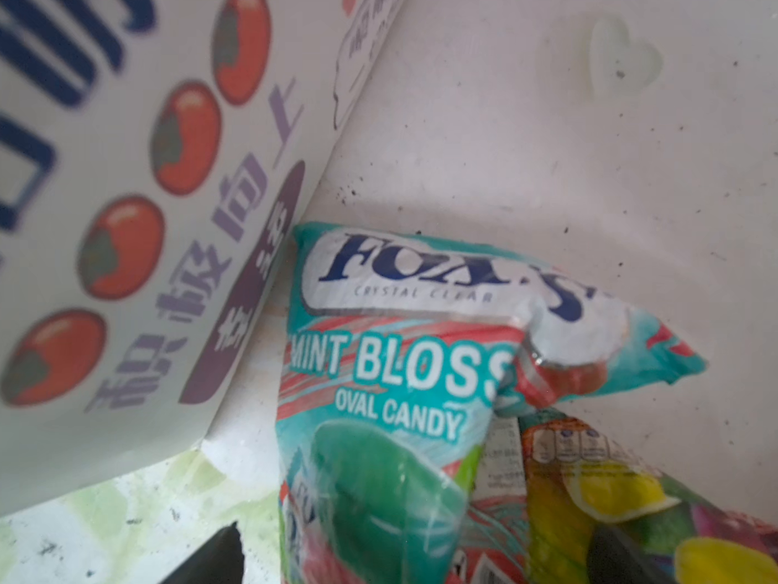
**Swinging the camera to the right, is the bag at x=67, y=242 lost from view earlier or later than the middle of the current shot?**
earlier

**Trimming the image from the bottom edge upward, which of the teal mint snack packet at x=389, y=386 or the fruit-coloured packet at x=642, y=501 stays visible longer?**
the teal mint snack packet

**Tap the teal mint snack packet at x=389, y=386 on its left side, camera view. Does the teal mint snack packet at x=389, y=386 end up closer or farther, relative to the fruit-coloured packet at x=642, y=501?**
closer

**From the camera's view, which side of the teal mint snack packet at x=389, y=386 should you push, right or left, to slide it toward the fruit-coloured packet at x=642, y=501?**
left

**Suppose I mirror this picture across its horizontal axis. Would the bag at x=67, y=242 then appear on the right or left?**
left

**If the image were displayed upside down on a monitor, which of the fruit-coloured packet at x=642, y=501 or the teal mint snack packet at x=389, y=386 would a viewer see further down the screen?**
the teal mint snack packet

